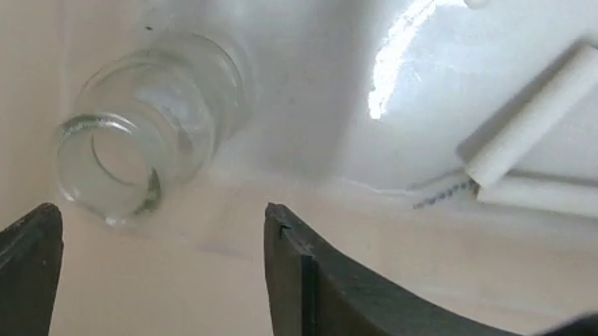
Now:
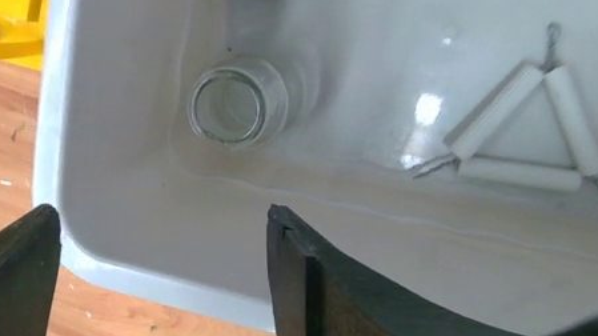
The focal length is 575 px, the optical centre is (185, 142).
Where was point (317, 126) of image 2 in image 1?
[277, 134]
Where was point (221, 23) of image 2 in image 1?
out of view
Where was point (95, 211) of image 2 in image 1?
out of view
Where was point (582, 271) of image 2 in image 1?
out of view
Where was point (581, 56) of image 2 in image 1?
out of view
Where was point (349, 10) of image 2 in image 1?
out of view
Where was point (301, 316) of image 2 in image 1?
on the gripper
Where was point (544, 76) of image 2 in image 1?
out of view
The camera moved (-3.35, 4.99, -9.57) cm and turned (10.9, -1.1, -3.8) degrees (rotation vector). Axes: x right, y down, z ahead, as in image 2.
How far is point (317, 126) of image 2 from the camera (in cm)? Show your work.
Same point in image 1: (277, 134)
Lens distortion: small
With the camera's turn undone = (277, 134) rotated by (-10.9, 1.1, 3.8) degrees = (287, 251)
Parallax in y = 251 - 126 = 125 px
Pixels from centre = 251 - 142 = 109 px
Depth = (focal length × move down - pixels from centre × move ahead) / parallax = (575 × 4.99 - 109 × (-9.57)) / 125 = (2869.25 - (-1043.13)) / 125 = 3912.38 / 125 = 31.3 cm
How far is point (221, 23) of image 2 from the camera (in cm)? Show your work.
Same point in image 1: out of view, so can't triangulate
Estimated depth ≈ 31.2 cm
